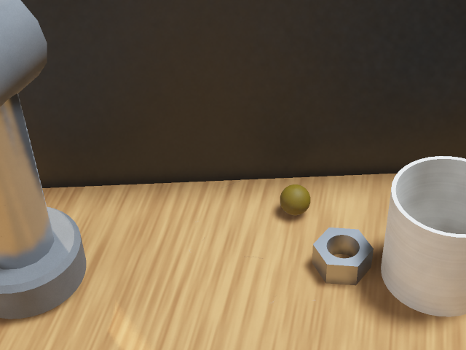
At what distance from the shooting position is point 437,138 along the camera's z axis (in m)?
0.64

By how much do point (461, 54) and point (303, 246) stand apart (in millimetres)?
190

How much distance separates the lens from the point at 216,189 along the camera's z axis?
65.7 cm

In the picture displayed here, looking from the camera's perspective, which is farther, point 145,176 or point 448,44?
point 145,176

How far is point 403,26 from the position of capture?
57.3 centimetres

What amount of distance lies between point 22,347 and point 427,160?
0.31 metres

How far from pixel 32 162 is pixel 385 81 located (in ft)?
0.90

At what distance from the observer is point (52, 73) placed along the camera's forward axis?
591 mm

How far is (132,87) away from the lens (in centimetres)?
60.1

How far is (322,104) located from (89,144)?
19.2 cm

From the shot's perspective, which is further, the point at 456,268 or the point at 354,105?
the point at 354,105

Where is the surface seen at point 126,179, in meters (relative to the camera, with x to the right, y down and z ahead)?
(-0.091, 0.003, 0.661)

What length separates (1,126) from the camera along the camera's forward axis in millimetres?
474

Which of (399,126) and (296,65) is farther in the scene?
(399,126)

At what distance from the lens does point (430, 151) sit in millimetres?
650

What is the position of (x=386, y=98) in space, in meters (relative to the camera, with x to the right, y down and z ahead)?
(0.122, -0.061, 0.614)

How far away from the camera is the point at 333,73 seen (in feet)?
1.96
